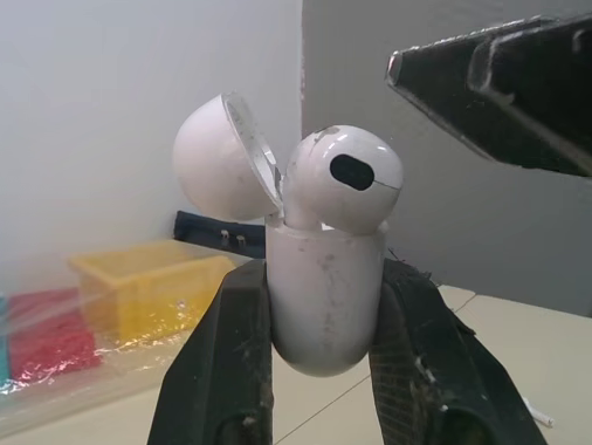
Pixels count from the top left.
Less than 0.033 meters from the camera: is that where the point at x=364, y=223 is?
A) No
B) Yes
A)
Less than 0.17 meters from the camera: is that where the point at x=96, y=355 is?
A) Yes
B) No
B)
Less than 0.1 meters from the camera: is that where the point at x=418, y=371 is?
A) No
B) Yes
B)
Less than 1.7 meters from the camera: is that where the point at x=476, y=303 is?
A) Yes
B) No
A)
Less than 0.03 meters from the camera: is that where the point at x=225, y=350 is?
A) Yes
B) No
B)
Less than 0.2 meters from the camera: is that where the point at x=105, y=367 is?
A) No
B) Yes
A)
